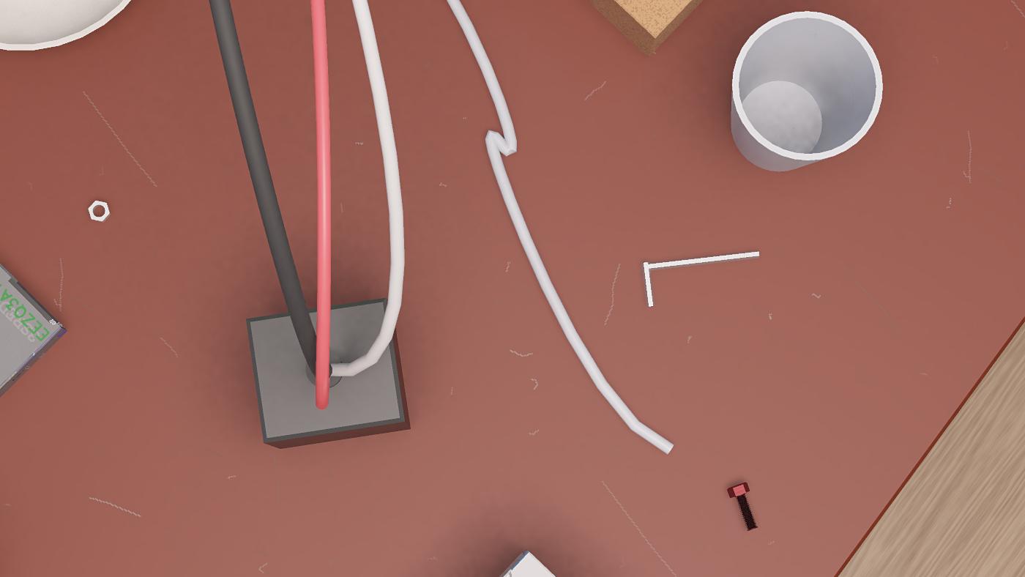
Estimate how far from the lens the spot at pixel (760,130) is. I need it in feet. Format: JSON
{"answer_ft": 4.2}
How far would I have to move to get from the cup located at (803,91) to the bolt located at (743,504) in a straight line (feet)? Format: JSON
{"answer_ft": 0.7}
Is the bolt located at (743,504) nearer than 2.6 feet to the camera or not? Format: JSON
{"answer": false}
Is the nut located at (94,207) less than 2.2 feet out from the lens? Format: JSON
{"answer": false}
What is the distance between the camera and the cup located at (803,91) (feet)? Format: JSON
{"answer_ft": 4.2}
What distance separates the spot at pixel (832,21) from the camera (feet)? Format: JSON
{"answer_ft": 3.9}
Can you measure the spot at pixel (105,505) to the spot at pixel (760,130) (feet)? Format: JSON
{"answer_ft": 1.3}
